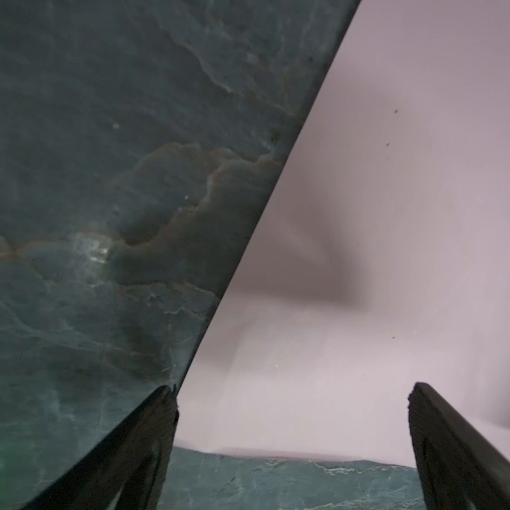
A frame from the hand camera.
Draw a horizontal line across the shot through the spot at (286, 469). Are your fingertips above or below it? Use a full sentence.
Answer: The fingertips appear above the spot at (286, 469) in the shot.
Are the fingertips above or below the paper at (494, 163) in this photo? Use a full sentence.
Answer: The fingertips appear below the paper at (494, 163) in the photo.
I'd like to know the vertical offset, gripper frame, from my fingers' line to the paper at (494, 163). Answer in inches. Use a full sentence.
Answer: Relative to where the jaws point in the wrist view, the paper is 2.5 inches up.
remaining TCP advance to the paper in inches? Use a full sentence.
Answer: The along-axis distance from the fingertips to the paper works out to 2.1 inches.
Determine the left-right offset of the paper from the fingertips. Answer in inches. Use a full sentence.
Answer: The lateral move that lines the hand up with the paper is 3.2 inches to the right.
